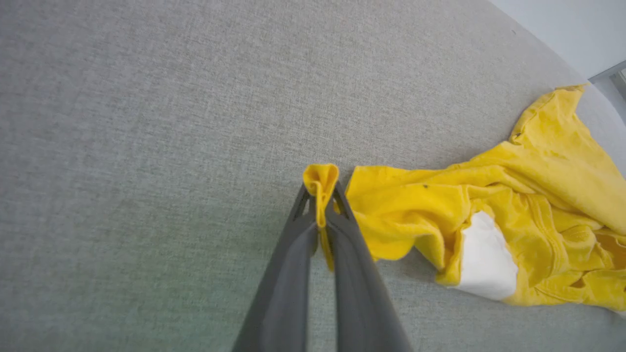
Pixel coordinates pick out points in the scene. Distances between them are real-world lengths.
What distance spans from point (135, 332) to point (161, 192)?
0.060 m

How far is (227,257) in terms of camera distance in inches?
4.61

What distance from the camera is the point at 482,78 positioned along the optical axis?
0.795 feet

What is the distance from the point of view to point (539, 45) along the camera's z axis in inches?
14.66

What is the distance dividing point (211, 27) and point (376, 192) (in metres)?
0.140

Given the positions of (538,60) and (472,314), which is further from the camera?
(538,60)

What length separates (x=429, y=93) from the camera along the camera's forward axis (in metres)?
0.199

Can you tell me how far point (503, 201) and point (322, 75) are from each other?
0.520 feet

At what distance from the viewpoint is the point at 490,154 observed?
0.180 metres

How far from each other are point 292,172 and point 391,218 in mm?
62

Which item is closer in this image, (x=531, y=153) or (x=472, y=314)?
(x=472, y=314)

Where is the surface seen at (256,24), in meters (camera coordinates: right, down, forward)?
(-0.036, -0.093, 0.155)

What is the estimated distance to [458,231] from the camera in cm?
14.0

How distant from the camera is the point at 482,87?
0.237 metres

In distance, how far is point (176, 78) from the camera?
12.8 cm

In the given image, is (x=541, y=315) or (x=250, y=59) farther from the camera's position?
(x=541, y=315)

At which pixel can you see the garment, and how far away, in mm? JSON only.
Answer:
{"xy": [320, 178], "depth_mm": 101}

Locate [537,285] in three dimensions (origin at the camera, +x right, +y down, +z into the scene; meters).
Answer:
(0.179, 0.095, 0.180)
